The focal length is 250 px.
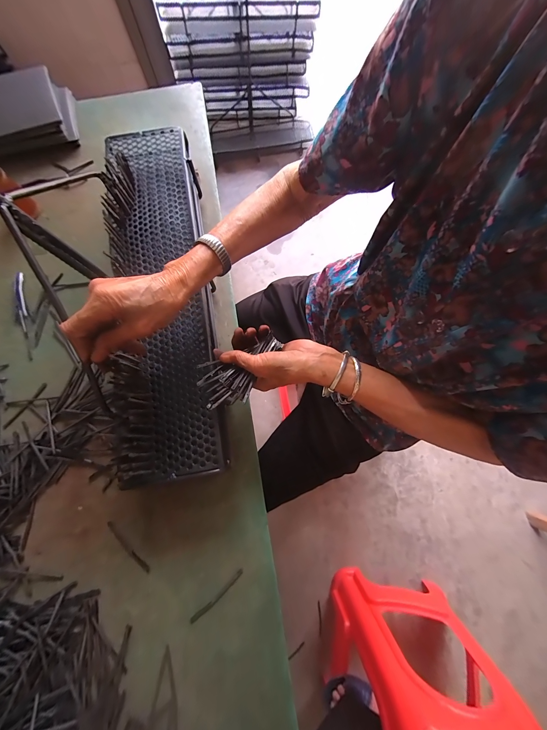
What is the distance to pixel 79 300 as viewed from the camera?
493mm

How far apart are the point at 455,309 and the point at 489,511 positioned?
1.14 metres

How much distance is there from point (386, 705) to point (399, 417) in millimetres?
701

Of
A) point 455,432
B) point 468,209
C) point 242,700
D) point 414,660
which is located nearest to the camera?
point 468,209

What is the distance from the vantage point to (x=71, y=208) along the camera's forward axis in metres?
0.53

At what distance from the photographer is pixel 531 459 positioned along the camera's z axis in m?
0.23

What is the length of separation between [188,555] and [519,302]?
0.49m

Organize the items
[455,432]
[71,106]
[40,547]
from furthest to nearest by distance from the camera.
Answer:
1. [71,106]
2. [40,547]
3. [455,432]

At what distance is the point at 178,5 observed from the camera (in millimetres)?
973

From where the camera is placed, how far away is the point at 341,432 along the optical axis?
1.661 ft

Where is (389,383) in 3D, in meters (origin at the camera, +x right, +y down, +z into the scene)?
(0.140, 0.022, 0.298)

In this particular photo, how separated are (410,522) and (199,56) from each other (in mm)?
2116

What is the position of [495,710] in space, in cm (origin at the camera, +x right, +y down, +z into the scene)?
(45.7, 71.3, 50.8)

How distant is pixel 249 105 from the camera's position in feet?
4.22

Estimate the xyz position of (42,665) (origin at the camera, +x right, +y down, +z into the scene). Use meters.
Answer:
(-0.310, 0.403, 0.330)

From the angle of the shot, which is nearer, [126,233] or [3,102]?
[126,233]

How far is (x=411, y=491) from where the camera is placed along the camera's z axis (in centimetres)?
93.8

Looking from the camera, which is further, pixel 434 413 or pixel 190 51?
pixel 190 51

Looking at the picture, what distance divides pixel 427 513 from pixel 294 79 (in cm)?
200.9

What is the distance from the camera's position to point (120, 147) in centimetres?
45.7

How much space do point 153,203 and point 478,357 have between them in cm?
52.0

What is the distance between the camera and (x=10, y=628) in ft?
1.11

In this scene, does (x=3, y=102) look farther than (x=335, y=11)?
No
